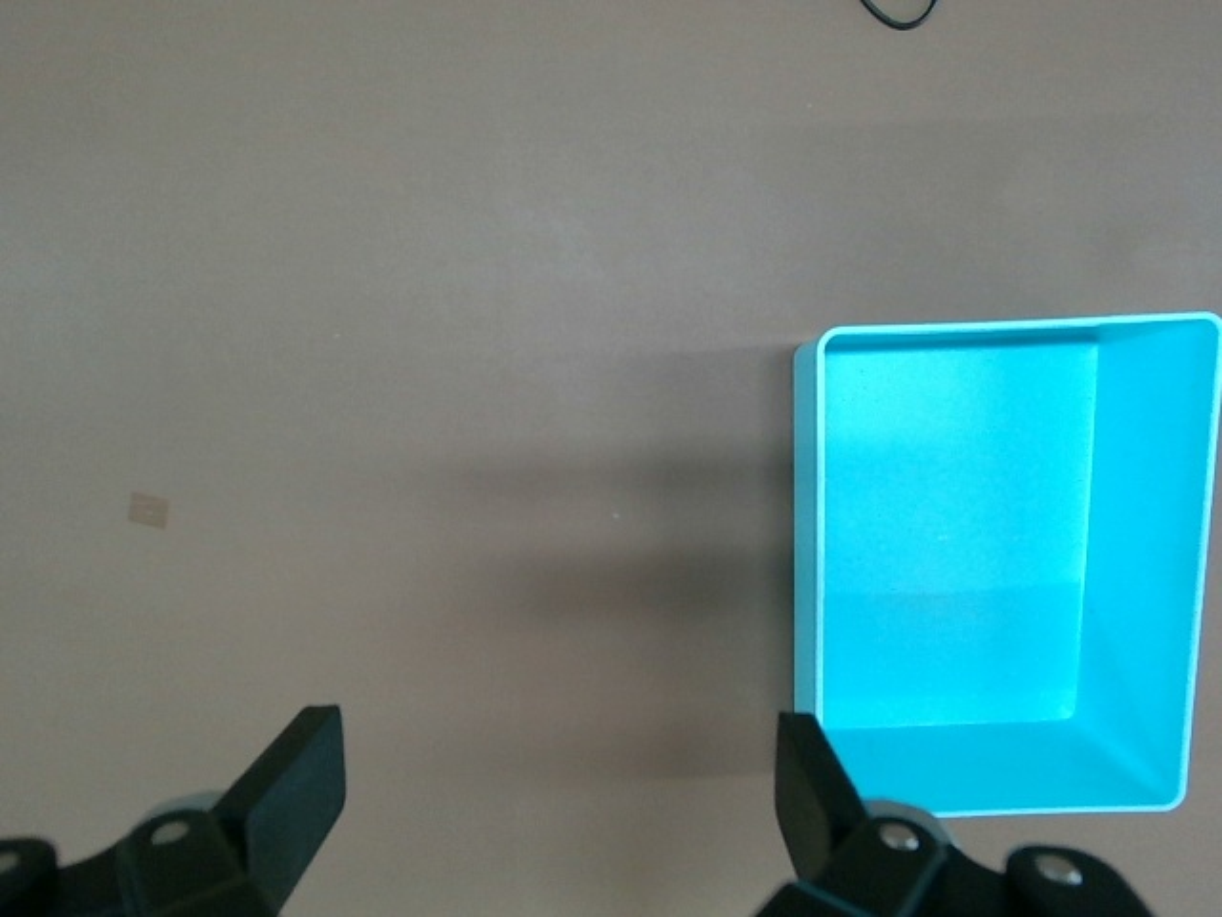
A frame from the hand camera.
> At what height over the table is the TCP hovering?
38.7 cm
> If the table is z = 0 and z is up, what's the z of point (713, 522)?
0.0 cm
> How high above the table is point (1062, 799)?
10.0 cm
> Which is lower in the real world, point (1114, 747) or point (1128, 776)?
Point (1114, 747)
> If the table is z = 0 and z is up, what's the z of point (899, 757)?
4.3 cm
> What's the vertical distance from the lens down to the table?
53.9 cm
